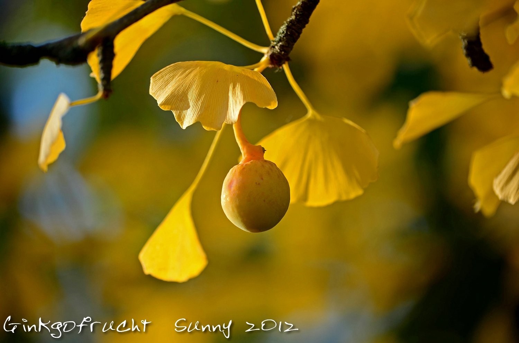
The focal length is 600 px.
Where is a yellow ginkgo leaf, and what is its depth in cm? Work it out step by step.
Position in the image: (208, 92)
Opposite edges: (149, 91), (275, 94)
Apparent size = √((275 − 149)² + (94 − 91)²) = 126 px
Real size ≈ 4.3 cm
Distance from the camera = focal length × real size / apparent size = 600 × 4.3 / 126 = 20.5 cm
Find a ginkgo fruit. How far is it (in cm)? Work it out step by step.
Position in the image: (254, 189)
Opposite edges: (238, 116), (260, 231)
Apparent size = √((260 − 238)² + (231 − 116)²) = 117 px
Real size ≈ 4.2 cm
Distance from the camera = focal length × real size / apparent size = 600 × 4.2 / 117 = 21.5 cm
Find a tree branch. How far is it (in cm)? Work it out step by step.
Position in the image: (475, 52)
Opposite edges: (464, 34), (486, 71)
Apparent size = √((486 − 464)² + (71 − 34)²) = 43 px
Real size ≈ 1.5 cm
Distance from the camera = focal length × real size / apparent size = 600 × 1.5 / 43 = 20.9 cm
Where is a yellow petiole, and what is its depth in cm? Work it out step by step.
Position in the image: (207, 158)
Opposite edges: (192, 188), (225, 123)
Apparent size = √((225 − 192)² + (188 − 123)²) = 73 px
Real size ≈ 3.1 cm
Distance from the camera = focal length × real size / apparent size = 600 × 3.1 / 73 = 25.5 cm
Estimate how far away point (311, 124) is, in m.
0.269
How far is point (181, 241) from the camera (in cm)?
28.7
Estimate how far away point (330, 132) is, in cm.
26.6
